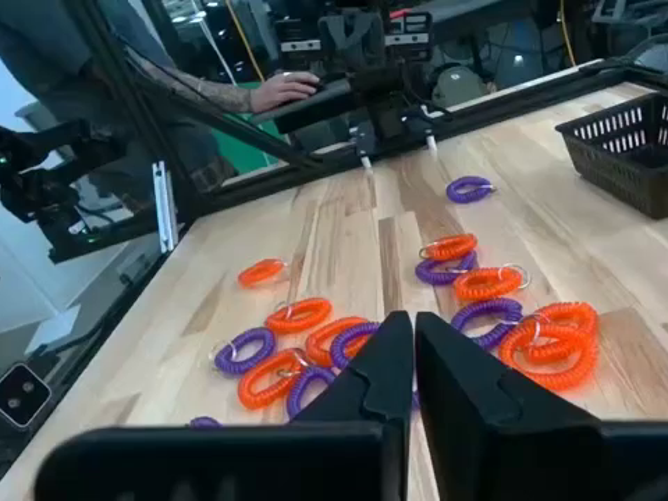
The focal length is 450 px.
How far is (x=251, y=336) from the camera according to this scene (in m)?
0.408

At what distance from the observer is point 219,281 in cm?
54.2

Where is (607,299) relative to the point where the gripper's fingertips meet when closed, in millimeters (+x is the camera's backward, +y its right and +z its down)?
(-187, 169, 15)

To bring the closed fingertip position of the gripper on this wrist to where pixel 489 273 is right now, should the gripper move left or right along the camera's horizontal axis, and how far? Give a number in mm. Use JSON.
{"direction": "right", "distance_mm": 106}

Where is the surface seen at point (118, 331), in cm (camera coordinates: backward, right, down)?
(-52.2, -23.9, 9.1)

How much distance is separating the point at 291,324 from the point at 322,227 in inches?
7.91

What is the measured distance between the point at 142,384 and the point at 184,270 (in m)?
0.223

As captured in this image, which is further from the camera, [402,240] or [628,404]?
[402,240]

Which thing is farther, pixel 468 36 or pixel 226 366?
pixel 468 36

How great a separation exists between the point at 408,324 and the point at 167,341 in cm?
41.8

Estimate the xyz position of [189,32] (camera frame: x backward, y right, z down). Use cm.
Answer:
(-271.3, -84.0, -127.8)

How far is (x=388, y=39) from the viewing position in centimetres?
51.8

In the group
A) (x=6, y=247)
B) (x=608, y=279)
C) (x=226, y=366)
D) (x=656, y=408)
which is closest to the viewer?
(x=656, y=408)

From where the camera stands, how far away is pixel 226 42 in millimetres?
2731

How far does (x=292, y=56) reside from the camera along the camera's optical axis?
0.542 meters

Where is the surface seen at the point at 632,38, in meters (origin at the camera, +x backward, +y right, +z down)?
(-3.091, 2.174, -1.550)

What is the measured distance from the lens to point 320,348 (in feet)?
1.175

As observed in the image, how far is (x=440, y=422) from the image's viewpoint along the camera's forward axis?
0.259 feet

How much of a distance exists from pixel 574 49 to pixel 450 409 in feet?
10.909

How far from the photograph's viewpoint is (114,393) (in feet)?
1.364

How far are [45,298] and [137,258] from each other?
244.0 centimetres

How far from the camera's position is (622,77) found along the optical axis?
64.9cm

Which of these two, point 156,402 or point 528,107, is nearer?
point 156,402

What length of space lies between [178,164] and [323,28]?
36.4 centimetres

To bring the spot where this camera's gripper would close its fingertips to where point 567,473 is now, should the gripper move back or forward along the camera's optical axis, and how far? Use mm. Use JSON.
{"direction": "back", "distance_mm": 70}

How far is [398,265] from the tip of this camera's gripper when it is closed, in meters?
0.327

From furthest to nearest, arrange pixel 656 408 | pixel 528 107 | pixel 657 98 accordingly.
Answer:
pixel 528 107 > pixel 657 98 > pixel 656 408
